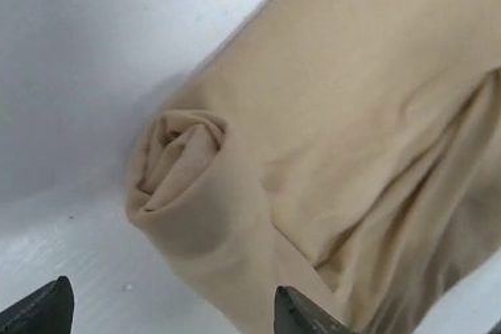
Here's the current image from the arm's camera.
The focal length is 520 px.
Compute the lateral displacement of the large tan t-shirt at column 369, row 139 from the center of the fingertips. About 0.089 m to the right, I think.
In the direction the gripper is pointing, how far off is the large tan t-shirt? Around 0.111 m forward.
